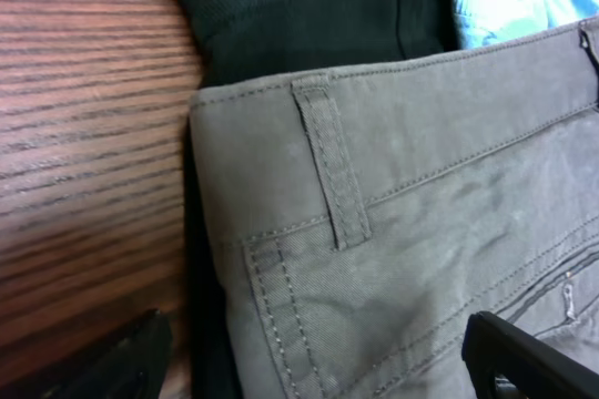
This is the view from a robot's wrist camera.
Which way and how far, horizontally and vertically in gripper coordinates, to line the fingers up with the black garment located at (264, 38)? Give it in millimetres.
15 mm to the left, 70 mm up
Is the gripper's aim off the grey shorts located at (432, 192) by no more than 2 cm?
no
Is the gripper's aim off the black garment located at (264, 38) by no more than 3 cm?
no
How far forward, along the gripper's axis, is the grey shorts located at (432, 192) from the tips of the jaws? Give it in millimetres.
34 mm
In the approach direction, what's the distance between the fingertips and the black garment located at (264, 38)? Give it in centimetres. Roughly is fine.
4 cm
